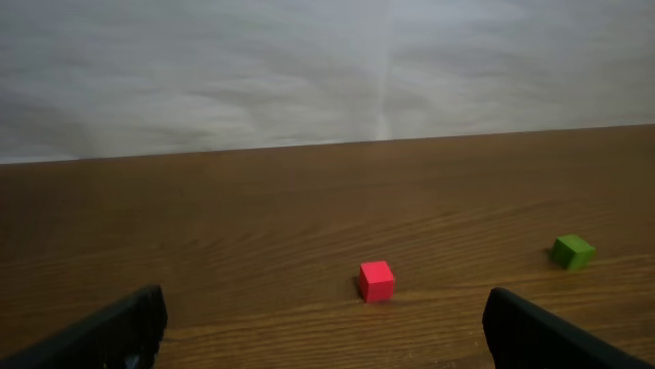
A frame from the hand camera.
the pink-red cube at [377, 280] camera depth	12.2 in
side shift to align with the green cube at [573, 251]	right 10.1 in
the pink-red cube at [377, 280] lateral side	right
the green cube at [573, 251] distance along gripper axis	9.1 in
